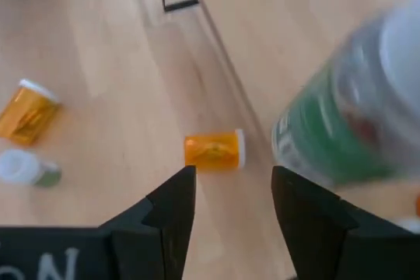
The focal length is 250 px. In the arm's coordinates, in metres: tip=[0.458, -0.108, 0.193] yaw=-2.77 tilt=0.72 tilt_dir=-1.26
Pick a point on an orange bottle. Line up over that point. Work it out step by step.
Orange bottle: pixel (214, 150)
Where the gripper would land: (211, 216)
Offset right in the picture ≈ 0.002 m
Offset up in the picture ≈ 0.068 m
Picture right, in the arm's axes = (cos(yaw), sin(yaw)) = (cos(-2.77), sin(-2.77)) = (-0.932, -0.363)
Picture up, in the arm's axes = (-sin(yaw), cos(yaw)) = (0.363, -0.932)
Move = offset right × picture right + offset up × picture up = 0.002 × (-0.932, -0.363) + 0.068 × (0.363, -0.932) = (0.023, -0.064) m
Target = tip + move = (0.458, -0.108) + (0.023, -0.064) = (0.481, -0.172) m
Length of the move = √(0.023² + (-0.064)²) = 0.068 m
Lined up to begin with (within 0.02 m)? 0.068 ≥ 0.02, so no
